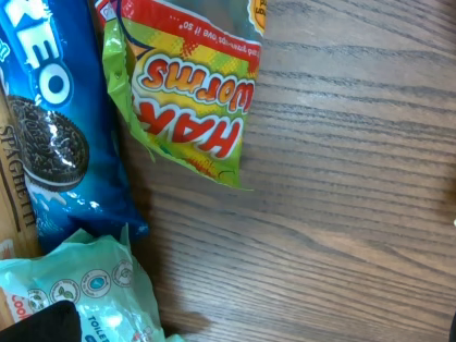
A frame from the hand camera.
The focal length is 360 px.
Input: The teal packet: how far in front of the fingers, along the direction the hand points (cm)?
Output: About 7.1 centimeters along the axis.
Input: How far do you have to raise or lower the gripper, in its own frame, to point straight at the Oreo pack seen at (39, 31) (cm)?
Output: 7.0 centimeters up.
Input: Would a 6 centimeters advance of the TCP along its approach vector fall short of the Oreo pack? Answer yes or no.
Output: yes
